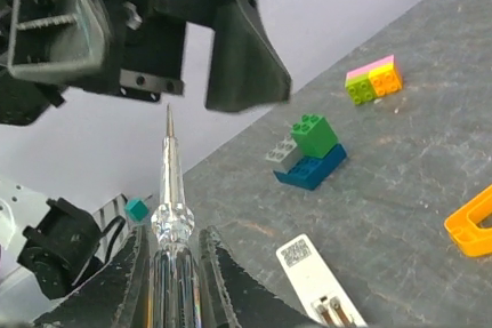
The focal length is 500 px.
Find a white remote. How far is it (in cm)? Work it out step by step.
Pixel: (330, 308)
Opposite edges: (300, 301), (335, 278)
Apparent span = √((335 − 300)² + (301 − 278)²) = 42 px
True span ≈ 3.5 cm
Distance from the camera = focal length × true span / apparent span = 500 × 3.5 / 42 = 41.7 cm
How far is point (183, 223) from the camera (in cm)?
14.2
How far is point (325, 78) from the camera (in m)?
0.779
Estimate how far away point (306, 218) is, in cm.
53.4
